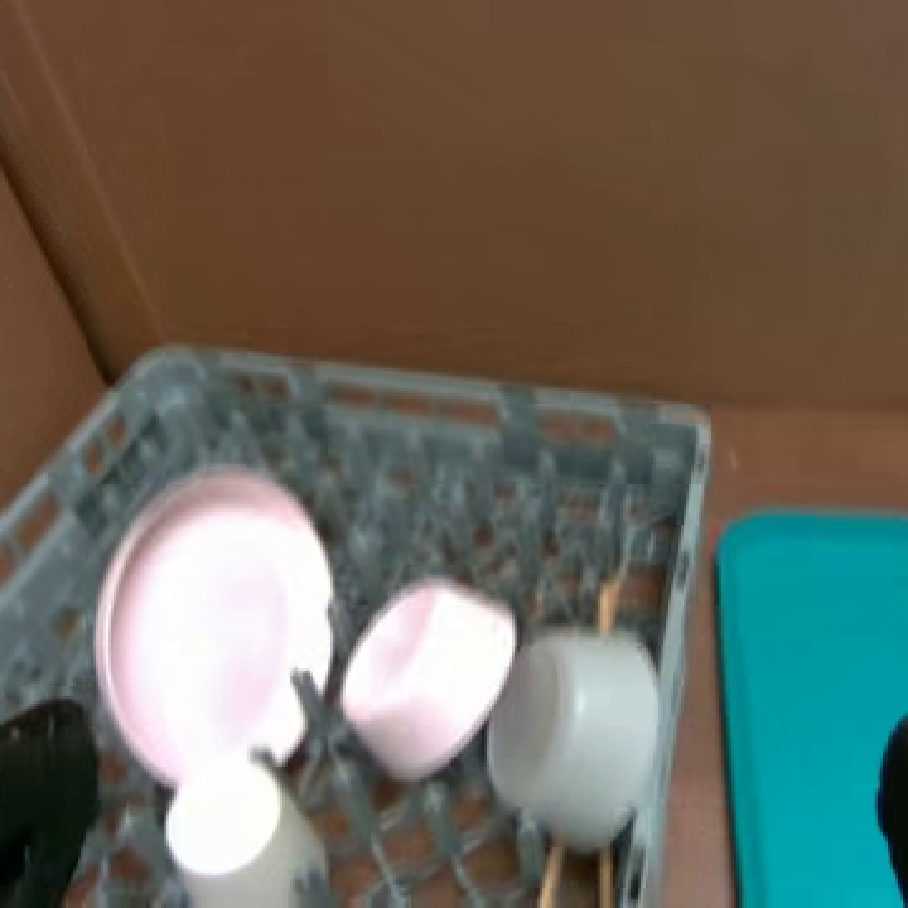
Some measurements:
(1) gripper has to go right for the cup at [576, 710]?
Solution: Yes
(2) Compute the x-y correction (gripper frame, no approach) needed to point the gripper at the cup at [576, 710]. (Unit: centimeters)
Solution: Right 4.2 cm, then down 22.6 cm
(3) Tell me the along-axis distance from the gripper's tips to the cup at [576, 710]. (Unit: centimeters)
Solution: Roughly 24.7 cm
